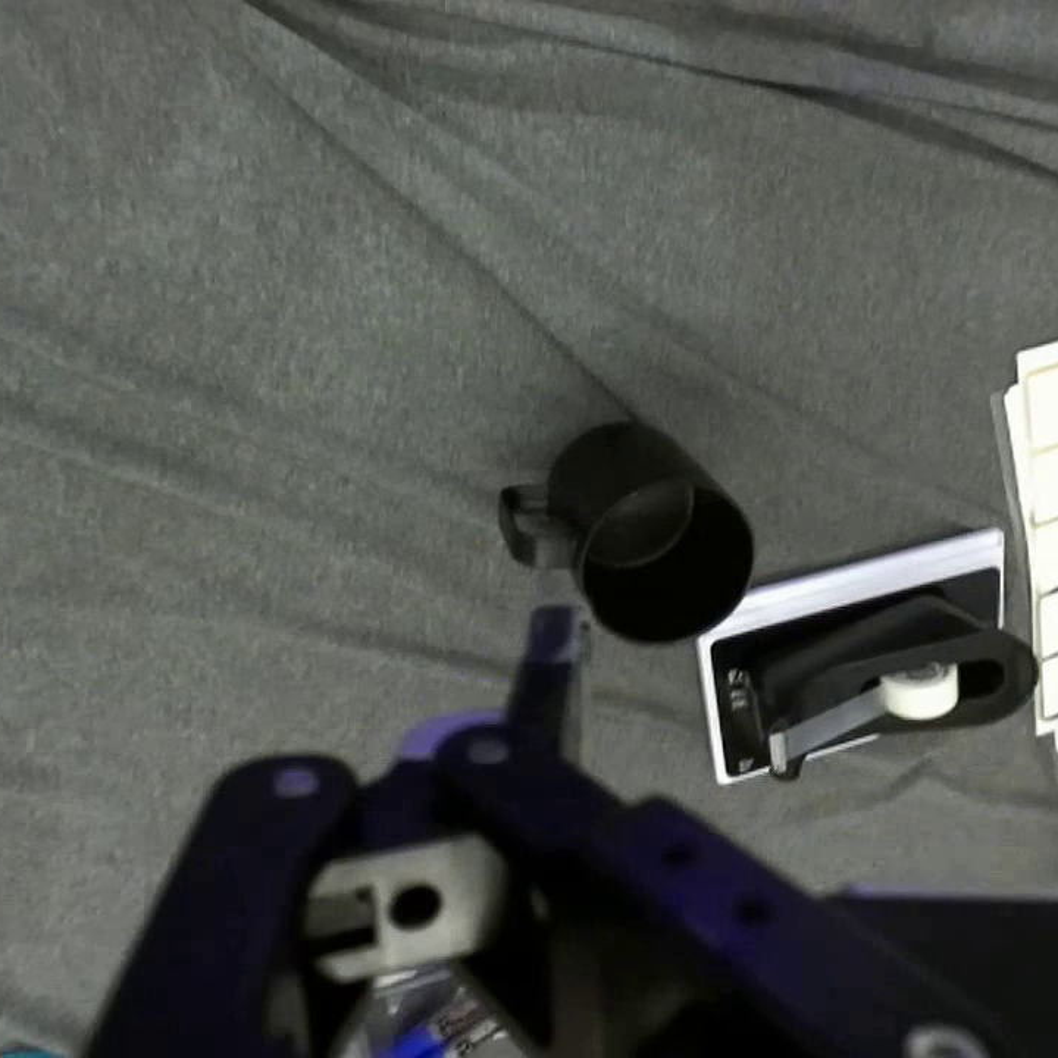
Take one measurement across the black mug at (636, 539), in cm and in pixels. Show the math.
Real size ~ 11.2 cm
Edge pixels: (555, 462), (721, 620)
Size in the image = sqrt((721 - 555)**2 + (620 - 462)**2) = 229 px
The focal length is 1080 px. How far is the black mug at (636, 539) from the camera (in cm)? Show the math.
Depth = focal length * real size / size in the image = 1080 * 11.2 / 229 = 52.8 cm
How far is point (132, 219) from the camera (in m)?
0.448
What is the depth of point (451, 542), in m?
0.549
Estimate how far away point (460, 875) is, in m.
0.113
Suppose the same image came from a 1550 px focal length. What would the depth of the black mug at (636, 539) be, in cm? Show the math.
Depth = focal length * real size / size in the image = 1550 * 11.2 / 229 = 75.8 cm
